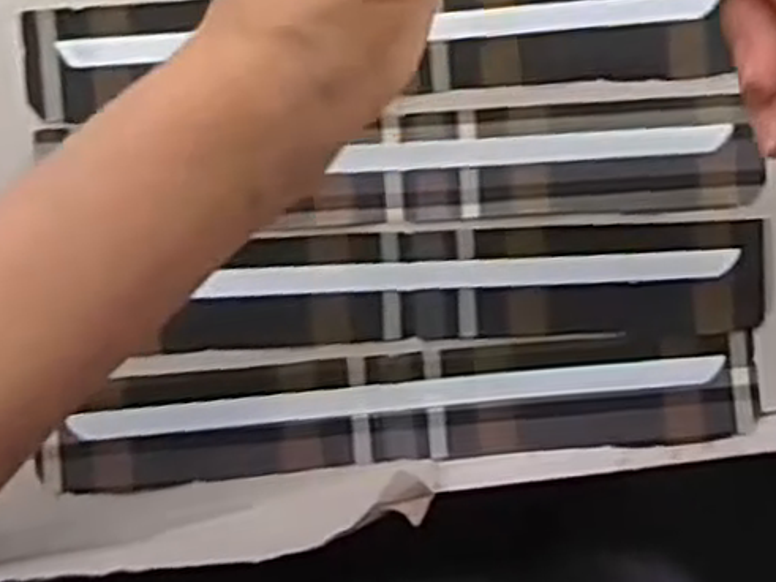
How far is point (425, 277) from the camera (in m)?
0.396
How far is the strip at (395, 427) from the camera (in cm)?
39.8
